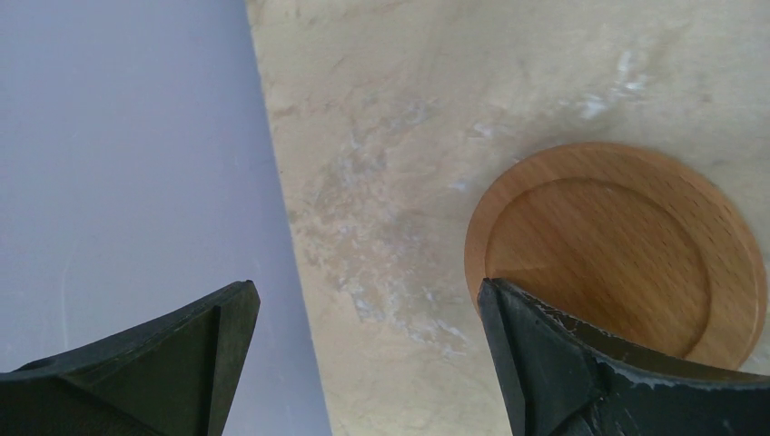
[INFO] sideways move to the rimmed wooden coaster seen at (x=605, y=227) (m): right by 0.074
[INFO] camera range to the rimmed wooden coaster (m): 0.120
